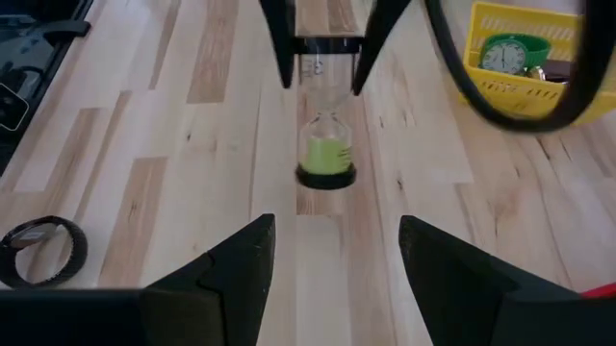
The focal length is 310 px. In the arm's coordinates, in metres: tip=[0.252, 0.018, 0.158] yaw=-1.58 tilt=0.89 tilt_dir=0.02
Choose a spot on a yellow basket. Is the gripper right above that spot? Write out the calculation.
Yellow basket: at (520, 58)
Where the gripper would land: (329, 304)
Error right in the picture ≈ 0.206 m
Error up in the picture ≈ 0.232 m
Picture right, in the arm's axes = (cos(yaw), sin(yaw)) = (cos(-1.58), sin(-1.58)) = (-0.009, -1.000)
Picture up, in the arm's axes = (-sin(yaw), cos(yaw)) = (1.000, -0.009)
Move = error right × picture right + error up × picture up = 0.206 × (-0.009, -1.000) + 0.232 × (1.000, -0.009) = (0.230, -0.208) m
Target = tip + move = (0.252, 0.018) + (0.230, -0.208) = (0.482, -0.190) m
Length of the move = √(0.230² + (-0.208)²) = 0.310 m
Lined up (within 0.02 m)? 0.310 ≥ 0.02, so no
